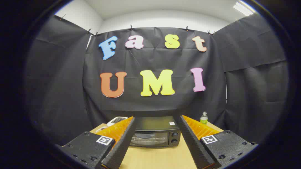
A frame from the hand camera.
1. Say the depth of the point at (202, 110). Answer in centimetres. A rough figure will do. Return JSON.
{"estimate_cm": 85}
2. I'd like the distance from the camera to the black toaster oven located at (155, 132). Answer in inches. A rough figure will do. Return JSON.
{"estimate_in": 16}
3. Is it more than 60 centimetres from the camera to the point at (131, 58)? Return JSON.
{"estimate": true}
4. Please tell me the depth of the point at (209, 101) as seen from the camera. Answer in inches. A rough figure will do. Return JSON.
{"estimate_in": 34}
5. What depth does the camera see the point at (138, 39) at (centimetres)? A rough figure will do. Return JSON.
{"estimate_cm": 106}
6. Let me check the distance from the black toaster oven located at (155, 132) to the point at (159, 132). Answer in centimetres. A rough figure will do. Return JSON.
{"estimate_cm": 2}
